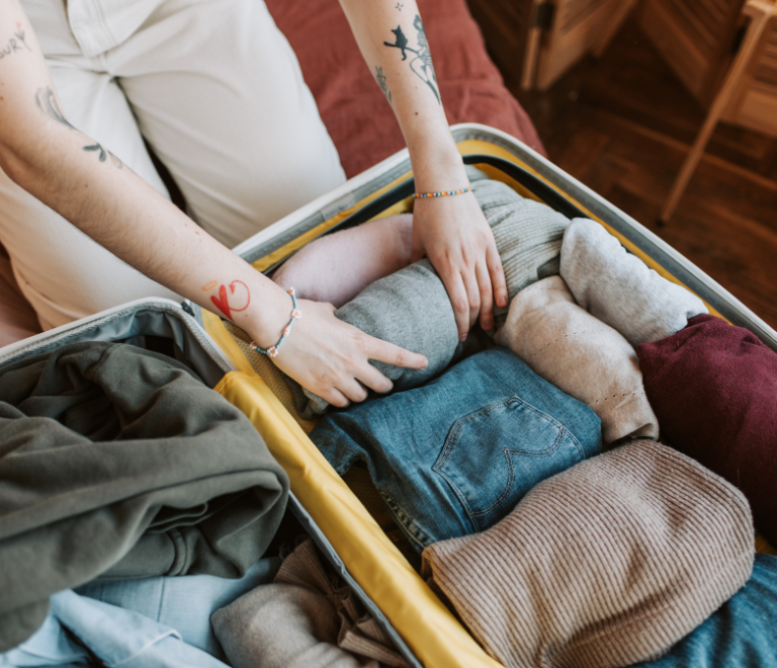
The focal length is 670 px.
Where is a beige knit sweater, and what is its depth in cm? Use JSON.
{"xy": [602, 562], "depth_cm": 51.0}
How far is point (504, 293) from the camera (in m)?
0.697
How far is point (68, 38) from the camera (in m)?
0.787
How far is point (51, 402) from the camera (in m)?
0.560
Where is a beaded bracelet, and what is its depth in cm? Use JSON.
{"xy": [285, 330], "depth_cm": 63.9}
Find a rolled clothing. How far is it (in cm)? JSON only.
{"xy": [462, 443], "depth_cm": 60.2}
